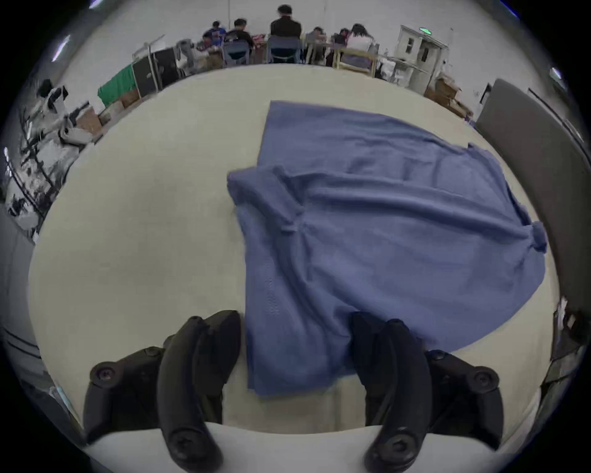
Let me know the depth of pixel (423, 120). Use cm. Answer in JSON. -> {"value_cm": 32.8}
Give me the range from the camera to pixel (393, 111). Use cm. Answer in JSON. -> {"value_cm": 32.2}
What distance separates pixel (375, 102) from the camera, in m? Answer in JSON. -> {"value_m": 0.339}
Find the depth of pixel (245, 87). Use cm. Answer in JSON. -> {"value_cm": 35.7}
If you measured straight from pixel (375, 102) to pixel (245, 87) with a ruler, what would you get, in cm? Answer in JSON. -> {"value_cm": 35.5}
